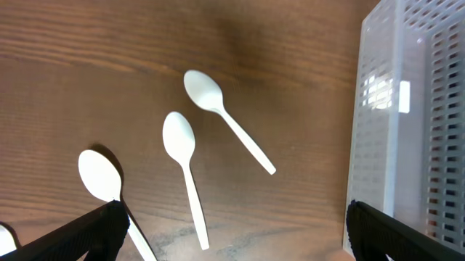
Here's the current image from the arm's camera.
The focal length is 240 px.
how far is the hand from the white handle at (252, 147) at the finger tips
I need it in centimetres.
20.5 centimeters away.
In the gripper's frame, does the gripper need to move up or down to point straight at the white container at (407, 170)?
In the end effector's frame, pointing straight at the white container at (407, 170) requires the gripper to move down.
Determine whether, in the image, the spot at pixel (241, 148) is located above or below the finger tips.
In the image, the spot at pixel (241, 148) is above the finger tips.
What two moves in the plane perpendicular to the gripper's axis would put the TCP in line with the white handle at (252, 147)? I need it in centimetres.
The alignment correction needed for the white handle at (252, 147) in the end effector's frame is 2.3 centimeters right and 7.8 centimeters down.
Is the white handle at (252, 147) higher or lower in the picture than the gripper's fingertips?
In the picture, the white handle at (252, 147) appears higher than the gripper's fingertips.
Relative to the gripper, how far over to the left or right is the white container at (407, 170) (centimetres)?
Roughly 23.1 centimeters right for the white container at (407, 170).
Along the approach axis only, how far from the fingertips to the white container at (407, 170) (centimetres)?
Estimated 18.6 centimeters.
